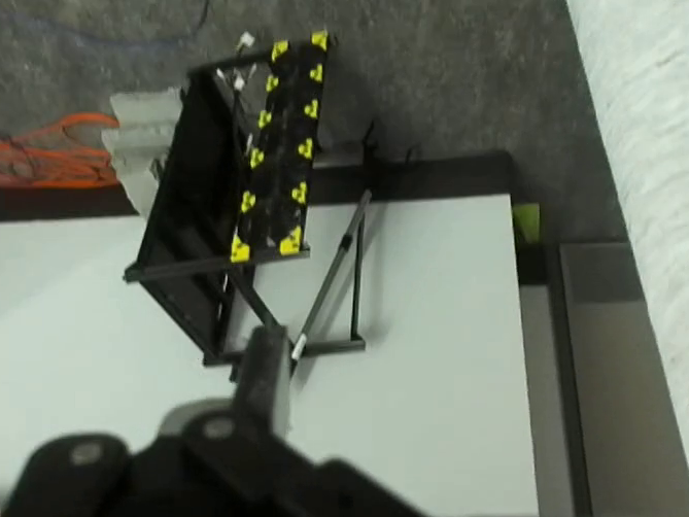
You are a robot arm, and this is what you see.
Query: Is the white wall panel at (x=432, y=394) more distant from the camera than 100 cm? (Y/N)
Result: Y
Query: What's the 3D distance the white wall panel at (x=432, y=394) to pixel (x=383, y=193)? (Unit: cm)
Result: 60.3 cm
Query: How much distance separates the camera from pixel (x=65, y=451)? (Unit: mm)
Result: 107 mm
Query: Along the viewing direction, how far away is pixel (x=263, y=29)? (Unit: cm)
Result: 169.1 cm
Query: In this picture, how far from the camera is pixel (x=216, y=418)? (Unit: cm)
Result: 11.7 cm
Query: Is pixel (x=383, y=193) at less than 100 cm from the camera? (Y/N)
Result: N
